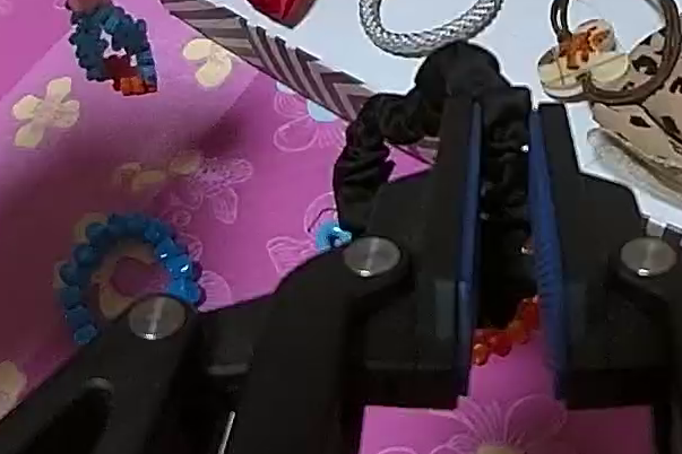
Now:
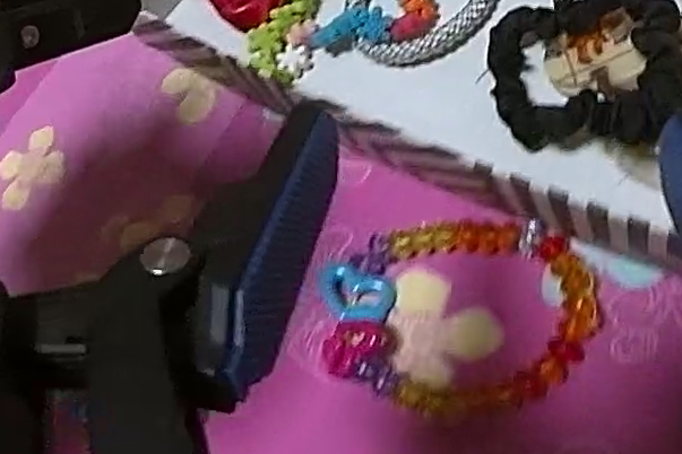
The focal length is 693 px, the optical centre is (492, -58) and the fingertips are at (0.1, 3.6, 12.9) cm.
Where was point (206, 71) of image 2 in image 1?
[226, 42]
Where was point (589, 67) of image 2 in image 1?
[576, 72]
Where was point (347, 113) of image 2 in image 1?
[356, 87]
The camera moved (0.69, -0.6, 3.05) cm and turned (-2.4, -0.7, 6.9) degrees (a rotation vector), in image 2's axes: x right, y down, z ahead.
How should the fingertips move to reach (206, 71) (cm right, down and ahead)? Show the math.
Match in image 1: (226, 42)
Lens distortion: too large to triangulate
Estimated depth ≈ 23.8 cm
Right of the camera ≈ -10.6 cm
Down from the camera ≈ 4.8 cm
Offset = (right, down, depth) - fingertips = (-10.6, 4.8, 23.8) - (0.1, 3.6, 12.9) = (-10.7, 1.2, 10.9) cm
Is that point where the fingertips would close? no
